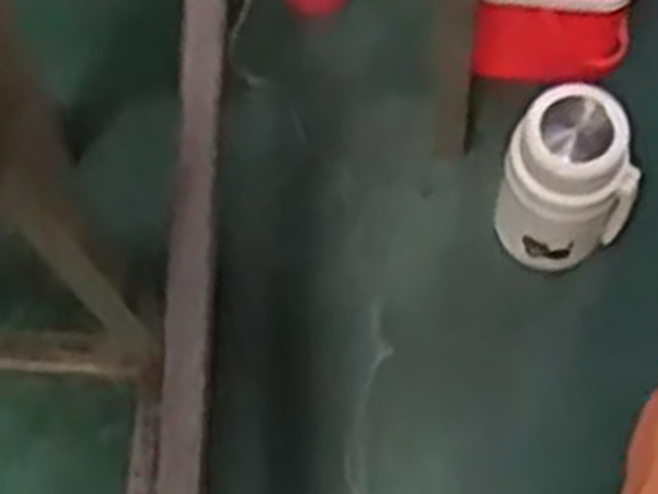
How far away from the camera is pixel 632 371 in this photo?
1.254m

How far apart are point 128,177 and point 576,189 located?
16.63 inches

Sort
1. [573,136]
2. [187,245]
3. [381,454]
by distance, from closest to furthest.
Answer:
[187,245] → [573,136] → [381,454]

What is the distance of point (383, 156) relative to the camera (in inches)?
50.07

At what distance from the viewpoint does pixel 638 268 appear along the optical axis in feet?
4.185

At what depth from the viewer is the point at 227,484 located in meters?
1.211

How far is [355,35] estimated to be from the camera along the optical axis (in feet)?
4.326

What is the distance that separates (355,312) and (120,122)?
0.296 metres

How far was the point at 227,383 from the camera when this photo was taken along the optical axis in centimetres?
124.1

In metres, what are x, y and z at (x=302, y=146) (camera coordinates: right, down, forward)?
(-0.024, -0.094, 1.295)

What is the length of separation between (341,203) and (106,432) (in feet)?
0.954

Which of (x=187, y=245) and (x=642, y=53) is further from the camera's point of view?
(x=642, y=53)

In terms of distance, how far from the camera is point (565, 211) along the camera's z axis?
3.791 feet

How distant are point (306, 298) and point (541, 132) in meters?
0.284

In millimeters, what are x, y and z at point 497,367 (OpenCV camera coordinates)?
(150, 107, 1234)

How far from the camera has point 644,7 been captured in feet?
4.287

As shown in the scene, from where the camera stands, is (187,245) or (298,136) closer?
(187,245)

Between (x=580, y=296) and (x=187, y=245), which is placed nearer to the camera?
(x=187, y=245)

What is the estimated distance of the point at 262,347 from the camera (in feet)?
4.088

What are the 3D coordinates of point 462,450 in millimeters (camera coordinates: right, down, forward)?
(115, 175, 1197)

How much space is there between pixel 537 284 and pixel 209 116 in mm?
423

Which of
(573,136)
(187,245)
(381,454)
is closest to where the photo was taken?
(187,245)

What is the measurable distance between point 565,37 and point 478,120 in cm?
11.1
